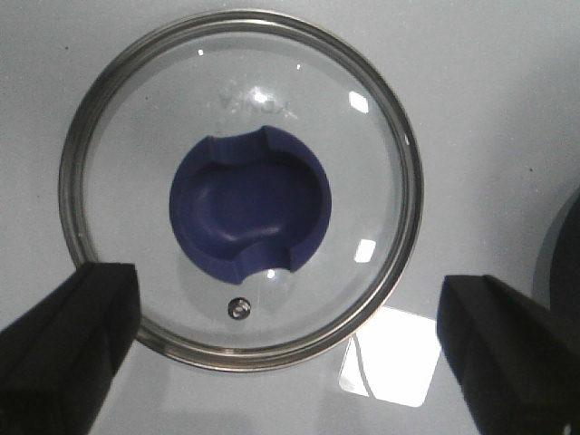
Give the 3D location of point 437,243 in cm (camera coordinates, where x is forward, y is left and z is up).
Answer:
(23.6, -7.8, -2.4)

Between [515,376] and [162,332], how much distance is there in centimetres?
17.8

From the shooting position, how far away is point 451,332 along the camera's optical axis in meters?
0.10

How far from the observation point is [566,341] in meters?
0.07

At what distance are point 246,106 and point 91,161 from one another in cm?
7.9

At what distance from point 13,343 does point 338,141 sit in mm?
175

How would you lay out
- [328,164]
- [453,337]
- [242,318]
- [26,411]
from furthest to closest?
[328,164]
[242,318]
[453,337]
[26,411]

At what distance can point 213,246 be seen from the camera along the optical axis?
0.17 metres

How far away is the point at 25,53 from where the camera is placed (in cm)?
20.9

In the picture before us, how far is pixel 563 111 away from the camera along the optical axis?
0.24 metres

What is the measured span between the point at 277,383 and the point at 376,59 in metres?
0.17

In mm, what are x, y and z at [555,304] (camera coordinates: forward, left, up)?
(233, -137, -55)

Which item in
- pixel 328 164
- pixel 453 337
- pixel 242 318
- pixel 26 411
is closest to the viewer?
pixel 26 411

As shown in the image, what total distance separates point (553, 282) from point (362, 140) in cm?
12.4

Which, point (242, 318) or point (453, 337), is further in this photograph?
point (242, 318)

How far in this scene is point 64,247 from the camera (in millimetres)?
215

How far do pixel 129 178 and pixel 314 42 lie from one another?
113 mm

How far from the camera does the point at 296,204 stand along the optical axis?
0.18m

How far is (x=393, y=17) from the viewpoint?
22.6cm

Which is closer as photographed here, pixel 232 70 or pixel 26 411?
pixel 26 411

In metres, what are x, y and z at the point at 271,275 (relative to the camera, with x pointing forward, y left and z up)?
(0.228, 0.010, -0.040)

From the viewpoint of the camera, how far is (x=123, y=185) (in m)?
0.22

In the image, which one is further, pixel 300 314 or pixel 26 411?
pixel 300 314
